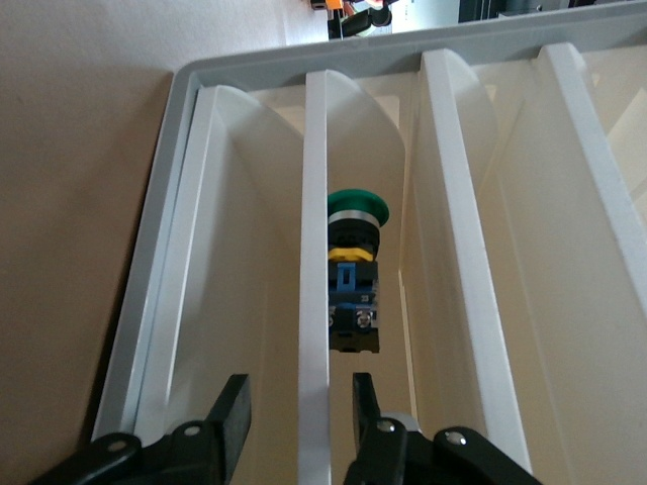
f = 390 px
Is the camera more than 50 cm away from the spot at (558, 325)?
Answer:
no
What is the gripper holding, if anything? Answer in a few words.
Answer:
Nothing, it's empty
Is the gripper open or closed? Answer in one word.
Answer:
Open
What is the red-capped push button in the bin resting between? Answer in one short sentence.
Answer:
The button's cap is green, not red, and it sits between two white dividers.
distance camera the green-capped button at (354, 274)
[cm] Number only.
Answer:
17.9
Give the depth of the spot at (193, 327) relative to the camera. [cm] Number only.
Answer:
18.9
